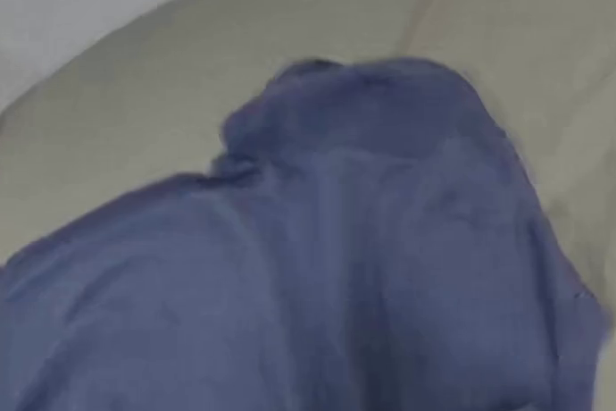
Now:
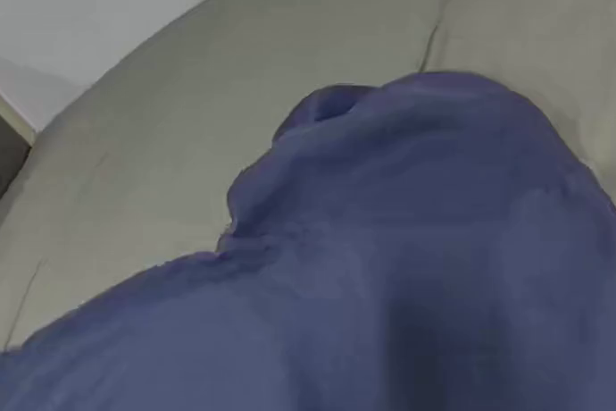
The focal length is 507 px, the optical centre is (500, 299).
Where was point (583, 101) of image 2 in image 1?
[523, 147]
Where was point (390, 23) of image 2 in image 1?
[350, 48]
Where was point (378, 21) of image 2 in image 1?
[339, 45]
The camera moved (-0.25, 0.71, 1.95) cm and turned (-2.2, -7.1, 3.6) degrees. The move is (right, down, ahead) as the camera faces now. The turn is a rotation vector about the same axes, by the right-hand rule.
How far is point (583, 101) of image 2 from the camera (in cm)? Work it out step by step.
In image 1: (523, 147)
Lens distortion: too large to triangulate
Estimated depth ≈ 27.7 cm
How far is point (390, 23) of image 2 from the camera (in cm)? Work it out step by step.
In image 1: (350, 48)
Lens distortion: too large to triangulate
Estimated depth ≈ 40.2 cm
